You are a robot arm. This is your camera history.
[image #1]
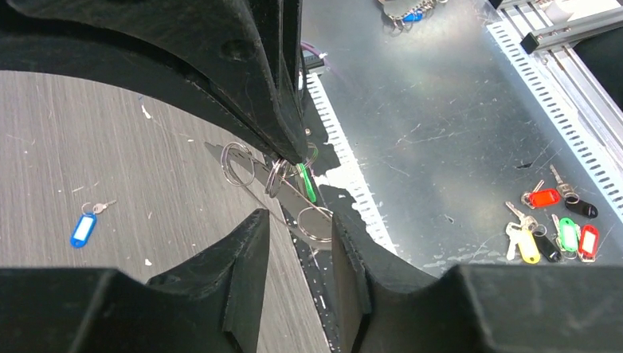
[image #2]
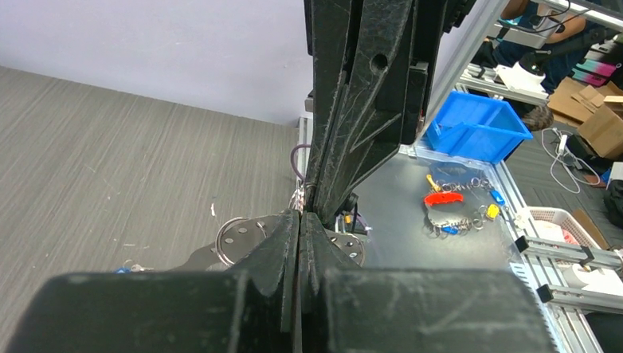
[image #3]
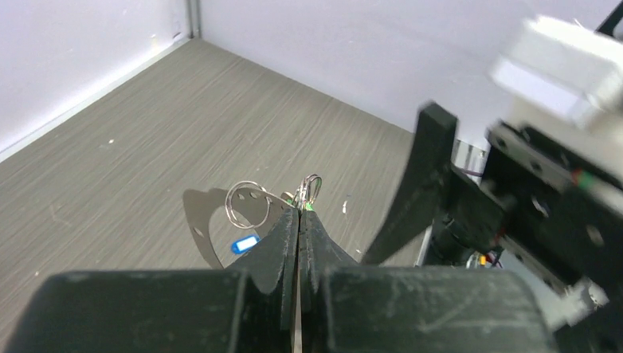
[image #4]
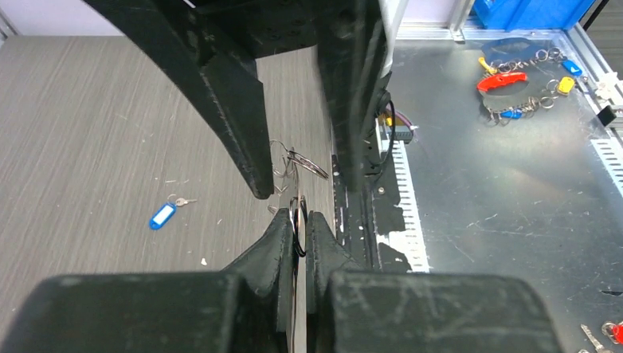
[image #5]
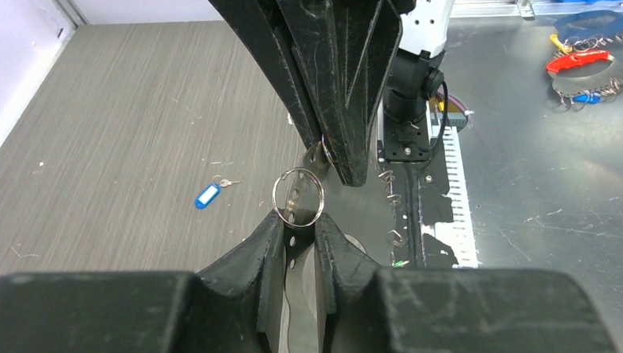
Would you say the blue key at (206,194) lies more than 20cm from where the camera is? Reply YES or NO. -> YES
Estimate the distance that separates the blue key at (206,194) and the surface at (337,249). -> 47.7cm
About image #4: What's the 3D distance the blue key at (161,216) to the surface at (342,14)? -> 48.6cm
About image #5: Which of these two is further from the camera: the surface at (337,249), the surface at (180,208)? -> the surface at (180,208)
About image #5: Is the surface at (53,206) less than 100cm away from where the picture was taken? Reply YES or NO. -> YES
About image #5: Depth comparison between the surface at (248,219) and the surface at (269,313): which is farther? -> the surface at (248,219)
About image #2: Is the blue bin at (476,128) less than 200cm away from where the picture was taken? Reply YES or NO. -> YES
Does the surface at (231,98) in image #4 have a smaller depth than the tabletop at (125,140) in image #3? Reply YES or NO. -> YES
